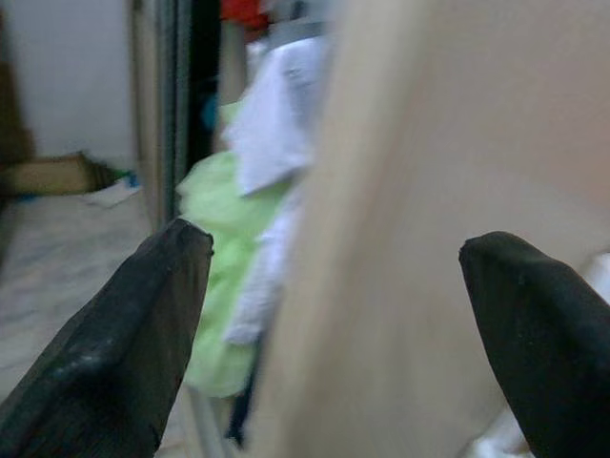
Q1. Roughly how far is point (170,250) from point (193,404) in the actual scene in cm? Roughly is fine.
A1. Around 88 cm.

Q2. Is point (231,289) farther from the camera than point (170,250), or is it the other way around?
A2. Point (231,289).

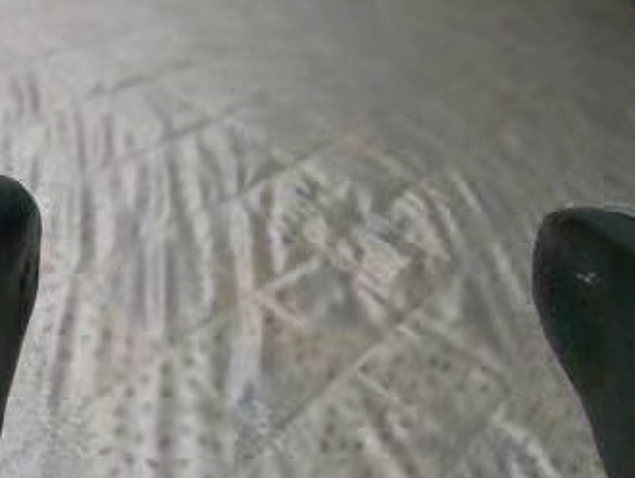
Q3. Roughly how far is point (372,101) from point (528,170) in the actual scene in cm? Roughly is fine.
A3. Around 19 cm.

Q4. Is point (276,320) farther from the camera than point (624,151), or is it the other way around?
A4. Point (624,151).

